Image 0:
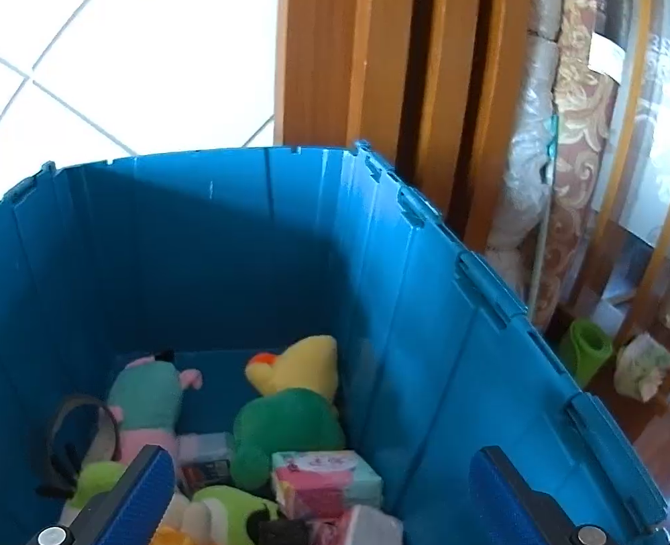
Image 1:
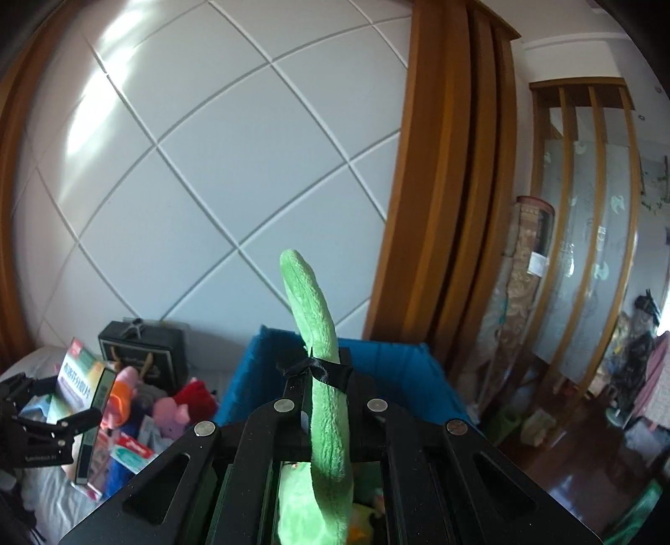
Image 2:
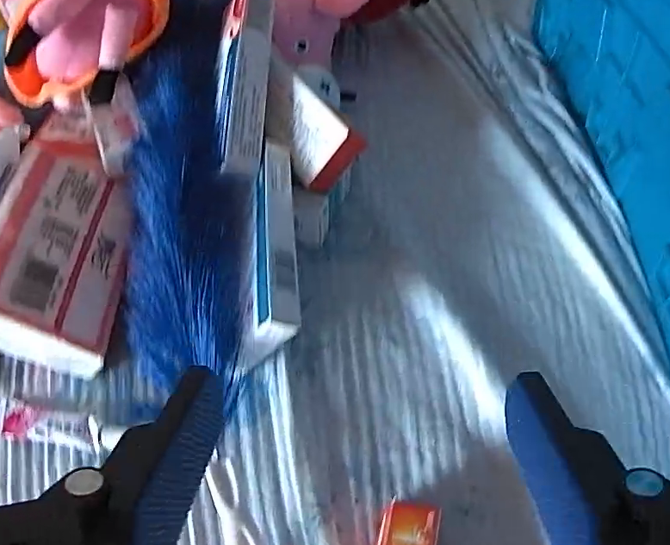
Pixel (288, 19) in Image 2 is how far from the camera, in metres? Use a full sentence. Pixel (288, 19) in Image 2 lies at roughly 0.364 m from the camera.
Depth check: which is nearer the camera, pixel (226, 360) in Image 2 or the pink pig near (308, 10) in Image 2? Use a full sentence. Between pixel (226, 360) in Image 2 and the pink pig near (308, 10) in Image 2, the one closer to the camera is pixel (226, 360) in Image 2.
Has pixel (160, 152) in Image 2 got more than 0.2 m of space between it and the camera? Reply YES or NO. YES
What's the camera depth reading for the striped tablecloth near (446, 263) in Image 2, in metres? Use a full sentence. Measured from the camera, the striped tablecloth near (446, 263) in Image 2 is 0.335 m away.
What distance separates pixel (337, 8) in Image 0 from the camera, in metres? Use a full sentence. Pixel (337, 8) in Image 0 sits 0.584 m from the camera.
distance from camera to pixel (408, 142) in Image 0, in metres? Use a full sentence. Pixel (408, 142) in Image 0 lies at roughly 0.753 m from the camera.
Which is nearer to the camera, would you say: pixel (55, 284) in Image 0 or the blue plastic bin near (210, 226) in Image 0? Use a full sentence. Looking at pixel (55, 284) in Image 0 and the blue plastic bin near (210, 226) in Image 0, what sits nearer the lens is pixel (55, 284) in Image 0.
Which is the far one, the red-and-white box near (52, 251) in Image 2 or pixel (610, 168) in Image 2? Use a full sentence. Between pixel (610, 168) in Image 2 and the red-and-white box near (52, 251) in Image 2, the one that lies farther from the camera is pixel (610, 168) in Image 2.
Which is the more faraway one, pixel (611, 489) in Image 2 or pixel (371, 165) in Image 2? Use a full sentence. Comparing pixel (611, 489) in Image 2 with pixel (371, 165) in Image 2, the object at greater depth is pixel (371, 165) in Image 2.
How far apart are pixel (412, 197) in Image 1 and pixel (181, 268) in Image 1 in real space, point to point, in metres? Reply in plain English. Straight-line distance, pixel (412, 197) in Image 1 to pixel (181, 268) in Image 1: 0.723 m.
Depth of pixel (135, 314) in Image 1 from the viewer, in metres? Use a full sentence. Pixel (135, 314) in Image 1 lies at roughly 0.677 m from the camera.
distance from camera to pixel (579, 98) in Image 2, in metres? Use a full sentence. The camera sees pixel (579, 98) in Image 2 at a depth of 0.372 m.
